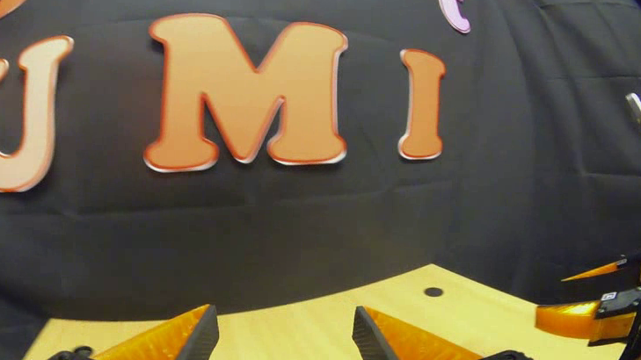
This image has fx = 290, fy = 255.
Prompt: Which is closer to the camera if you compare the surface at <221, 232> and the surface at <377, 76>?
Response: surface at <221, 232>

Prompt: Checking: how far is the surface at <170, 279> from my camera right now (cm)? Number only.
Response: 47.1

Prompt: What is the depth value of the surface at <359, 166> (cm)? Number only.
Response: 60.3

